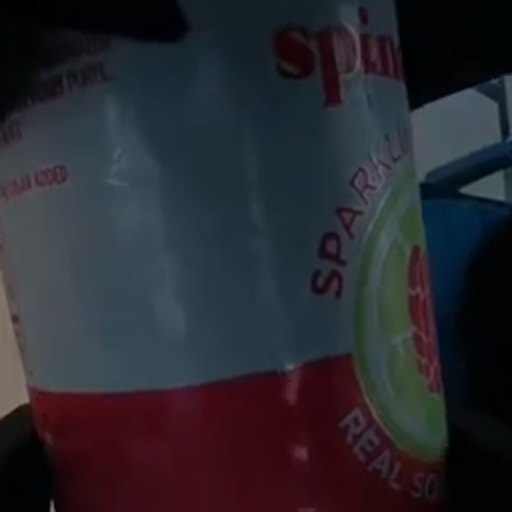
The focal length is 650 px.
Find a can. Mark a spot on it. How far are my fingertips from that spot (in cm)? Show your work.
Where the fingertips would meet: at (262, 442), depth ≈ 11.0 cm
Can: at (201, 173), depth ≈ 7.0 cm
Forward = object depth − fingertip depth = 7.0 − 11.0 = -4.0 cm
Right of the fingertips ≈ -1.0 cm
Down from the fingertips ≈ -3.6 cm
Straight-line distance = √(forward² + right² + down²) = √((-4.0)² + (-1.0)² + (-3.6)²) = 5.5 cm
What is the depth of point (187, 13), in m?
0.068
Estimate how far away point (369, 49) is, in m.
0.073
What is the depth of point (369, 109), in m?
0.074
